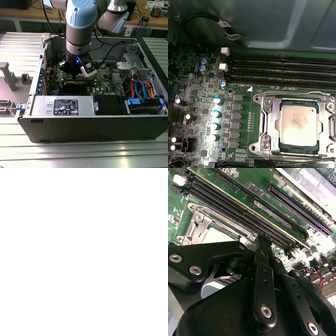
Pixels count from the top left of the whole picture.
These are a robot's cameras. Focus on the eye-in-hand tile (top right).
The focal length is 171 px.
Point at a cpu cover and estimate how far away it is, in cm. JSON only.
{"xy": [332, 128], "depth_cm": 18.1}
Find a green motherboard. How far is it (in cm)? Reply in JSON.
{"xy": [243, 131], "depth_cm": 19.0}
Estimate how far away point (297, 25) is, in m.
0.17
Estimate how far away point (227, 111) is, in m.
0.20
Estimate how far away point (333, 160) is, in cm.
17.8
